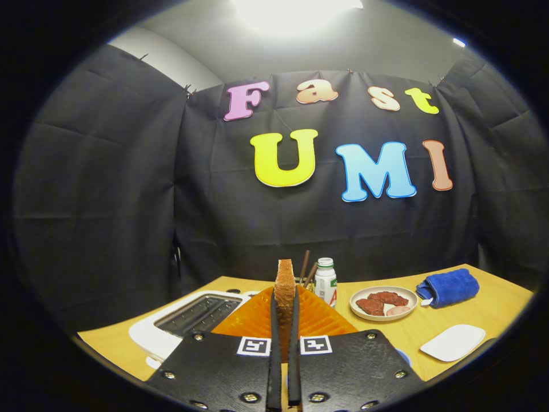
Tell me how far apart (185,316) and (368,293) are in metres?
0.549

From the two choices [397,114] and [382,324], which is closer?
[382,324]

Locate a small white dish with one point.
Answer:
[452,342]

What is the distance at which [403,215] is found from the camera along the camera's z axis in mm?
716

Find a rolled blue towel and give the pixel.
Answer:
(448, 288)

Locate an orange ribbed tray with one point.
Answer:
(317, 317)

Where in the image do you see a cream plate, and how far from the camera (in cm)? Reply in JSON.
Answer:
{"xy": [383, 302], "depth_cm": 41.8}

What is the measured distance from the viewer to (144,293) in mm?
658

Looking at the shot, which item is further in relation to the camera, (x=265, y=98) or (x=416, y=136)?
(x=265, y=98)

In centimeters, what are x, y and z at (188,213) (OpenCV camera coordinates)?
(-45.8, 4.3, 92.3)

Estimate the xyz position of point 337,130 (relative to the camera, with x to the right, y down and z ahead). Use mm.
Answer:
(303, -435, 823)

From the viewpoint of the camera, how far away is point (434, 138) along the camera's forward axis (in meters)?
0.677

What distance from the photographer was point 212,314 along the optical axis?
233 millimetres

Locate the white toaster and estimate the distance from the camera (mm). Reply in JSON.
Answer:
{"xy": [185, 320], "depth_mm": 204}

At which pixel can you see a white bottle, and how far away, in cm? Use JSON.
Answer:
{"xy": [325, 284], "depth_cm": 40.2}

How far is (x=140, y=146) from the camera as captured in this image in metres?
0.729

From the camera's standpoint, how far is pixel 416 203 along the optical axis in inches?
27.65

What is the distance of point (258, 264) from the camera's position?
0.827 m

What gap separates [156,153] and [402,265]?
141.6cm

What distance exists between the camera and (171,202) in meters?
0.932

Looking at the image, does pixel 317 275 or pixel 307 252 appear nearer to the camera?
pixel 317 275

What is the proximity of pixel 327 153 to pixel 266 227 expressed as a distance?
1.592 feet

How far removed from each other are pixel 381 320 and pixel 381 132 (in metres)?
0.919
